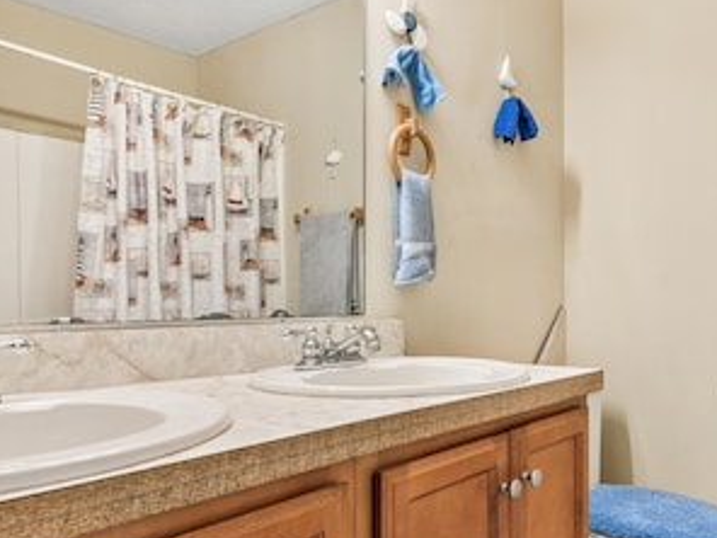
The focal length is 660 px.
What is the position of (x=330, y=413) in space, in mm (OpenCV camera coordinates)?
(-28, 190, 888)

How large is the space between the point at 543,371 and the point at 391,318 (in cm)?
47

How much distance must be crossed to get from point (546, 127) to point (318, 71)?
3.29 feet

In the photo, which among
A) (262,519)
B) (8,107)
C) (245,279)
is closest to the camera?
(262,519)

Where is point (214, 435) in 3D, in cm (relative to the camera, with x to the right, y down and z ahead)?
(-15, 18, 75)

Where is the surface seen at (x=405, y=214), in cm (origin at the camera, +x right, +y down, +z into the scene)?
(13, -13, 161)

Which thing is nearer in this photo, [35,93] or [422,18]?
[35,93]

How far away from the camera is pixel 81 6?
48.4 inches

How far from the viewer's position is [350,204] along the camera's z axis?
158 centimetres

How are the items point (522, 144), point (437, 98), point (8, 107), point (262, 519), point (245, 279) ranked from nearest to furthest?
1. point (262, 519)
2. point (8, 107)
3. point (245, 279)
4. point (437, 98)
5. point (522, 144)

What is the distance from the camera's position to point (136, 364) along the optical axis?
1.23 meters

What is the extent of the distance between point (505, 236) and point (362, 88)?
70 cm

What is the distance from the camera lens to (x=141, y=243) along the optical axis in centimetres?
127

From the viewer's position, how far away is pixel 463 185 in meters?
1.88

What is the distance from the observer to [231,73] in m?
1.38

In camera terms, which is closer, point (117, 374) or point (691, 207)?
point (117, 374)

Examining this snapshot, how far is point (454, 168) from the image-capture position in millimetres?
1852

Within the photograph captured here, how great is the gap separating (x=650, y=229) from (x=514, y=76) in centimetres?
67

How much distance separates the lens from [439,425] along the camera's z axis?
3.05 feet

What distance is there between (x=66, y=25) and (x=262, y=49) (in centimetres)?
37

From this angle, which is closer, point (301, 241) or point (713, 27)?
point (301, 241)

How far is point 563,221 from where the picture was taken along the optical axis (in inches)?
90.4

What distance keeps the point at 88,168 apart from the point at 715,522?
1.55 m
